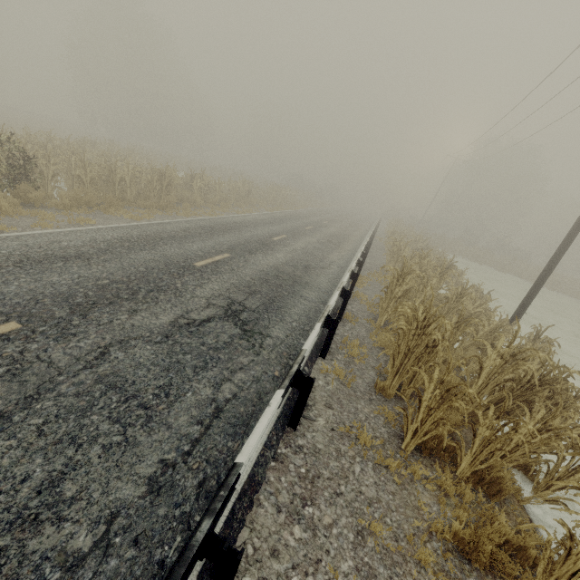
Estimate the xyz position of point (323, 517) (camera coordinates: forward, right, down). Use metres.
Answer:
(3.07, 0.36, 2.41)

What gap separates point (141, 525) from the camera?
2424 mm

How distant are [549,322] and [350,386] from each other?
20.1 m

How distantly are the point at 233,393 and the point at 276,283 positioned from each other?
180 inches

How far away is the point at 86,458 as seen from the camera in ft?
8.98

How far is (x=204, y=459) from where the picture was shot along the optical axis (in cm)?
309

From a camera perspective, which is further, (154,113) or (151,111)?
(154,113)

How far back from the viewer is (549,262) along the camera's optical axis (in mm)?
10164

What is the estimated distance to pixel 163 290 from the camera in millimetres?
5992

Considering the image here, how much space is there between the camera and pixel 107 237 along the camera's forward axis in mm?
7957

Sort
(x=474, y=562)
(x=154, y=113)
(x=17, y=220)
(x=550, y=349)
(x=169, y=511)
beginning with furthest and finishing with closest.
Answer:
(x=154, y=113) → (x=17, y=220) → (x=550, y=349) → (x=474, y=562) → (x=169, y=511)

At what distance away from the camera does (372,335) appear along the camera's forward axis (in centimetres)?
713

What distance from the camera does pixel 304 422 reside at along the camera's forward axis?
4129 millimetres

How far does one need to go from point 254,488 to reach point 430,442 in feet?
8.58

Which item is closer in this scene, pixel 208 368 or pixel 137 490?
pixel 137 490

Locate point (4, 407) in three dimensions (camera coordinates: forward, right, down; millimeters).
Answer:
(2918, -2868, 1181)

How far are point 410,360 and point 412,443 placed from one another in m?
1.41

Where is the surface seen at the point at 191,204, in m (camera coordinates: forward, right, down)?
(16.45, -5.58, -4.86)

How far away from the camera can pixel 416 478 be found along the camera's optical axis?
3758mm

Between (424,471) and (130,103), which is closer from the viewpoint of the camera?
(424,471)

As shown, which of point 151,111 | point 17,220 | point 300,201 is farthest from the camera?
point 151,111
